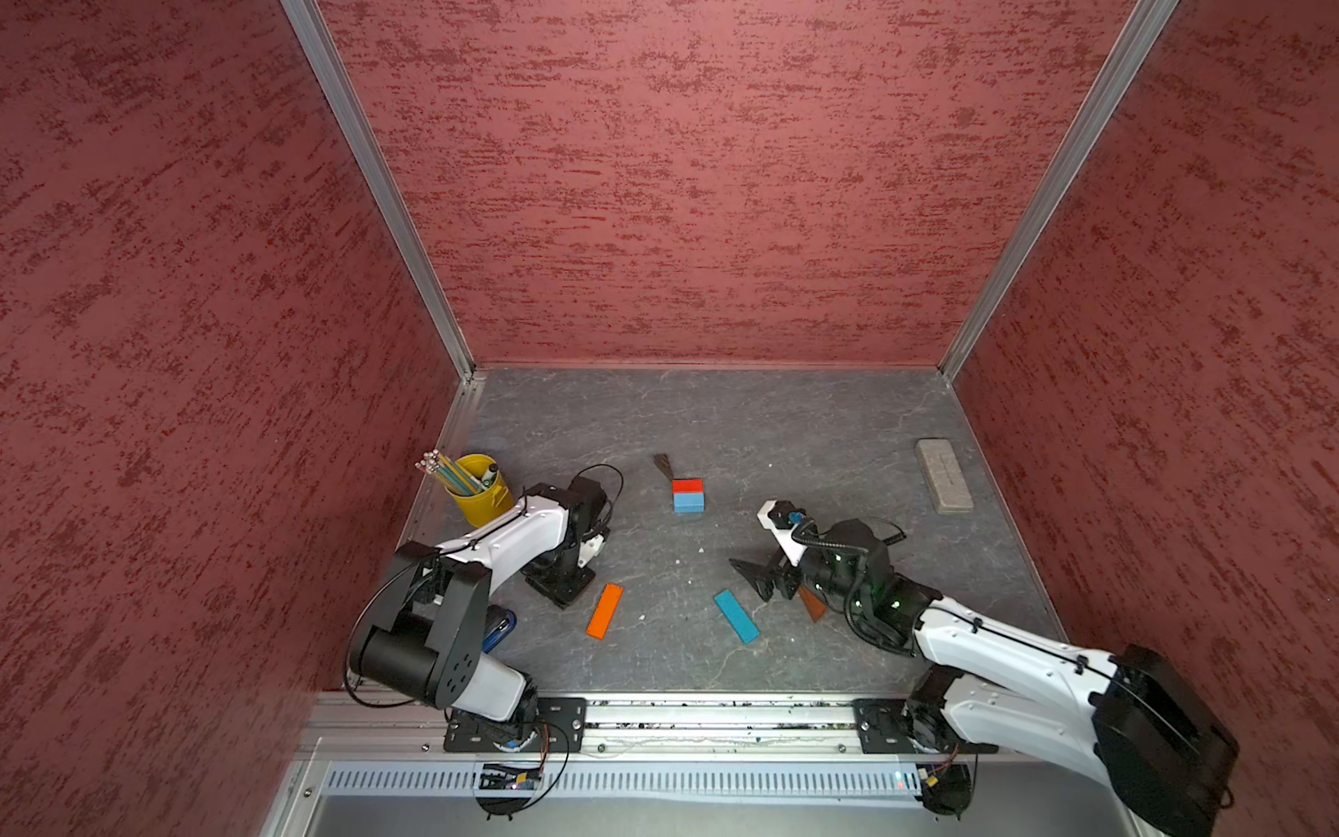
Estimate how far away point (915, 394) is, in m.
1.19
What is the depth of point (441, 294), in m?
1.10
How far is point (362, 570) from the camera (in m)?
0.89
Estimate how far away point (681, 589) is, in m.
0.89
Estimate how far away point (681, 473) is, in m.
1.04
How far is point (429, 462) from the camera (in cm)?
83.8
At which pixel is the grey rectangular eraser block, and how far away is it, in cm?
(944, 475), 101.3 cm
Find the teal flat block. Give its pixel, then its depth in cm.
(744, 625), 84.7 cm
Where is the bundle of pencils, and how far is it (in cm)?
(433, 462), 84.3 cm
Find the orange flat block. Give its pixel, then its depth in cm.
(605, 608), 86.3 cm
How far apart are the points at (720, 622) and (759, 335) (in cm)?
63.8
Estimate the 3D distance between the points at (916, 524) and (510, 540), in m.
0.77
